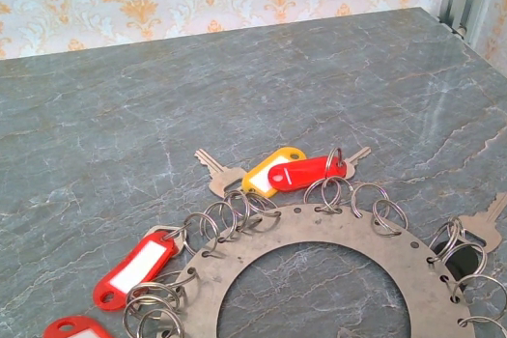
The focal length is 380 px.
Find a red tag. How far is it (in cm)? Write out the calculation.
Pixel: (151, 255)
Endpoints: (99, 306), (167, 238)
Size in the image = √((167 - 99)² + (306 - 238)²) = 96 px
Real size ≈ 4.6 cm
Distance = focal length × real size / size in the image = 380 × 4.6 / 96 = 18.2 cm
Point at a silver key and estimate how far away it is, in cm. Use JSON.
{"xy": [223, 176], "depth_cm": 23.7}
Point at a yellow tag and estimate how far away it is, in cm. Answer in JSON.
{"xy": [255, 181], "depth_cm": 23.0}
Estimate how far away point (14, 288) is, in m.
0.189
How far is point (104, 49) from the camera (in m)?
0.368
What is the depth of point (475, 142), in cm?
25.5
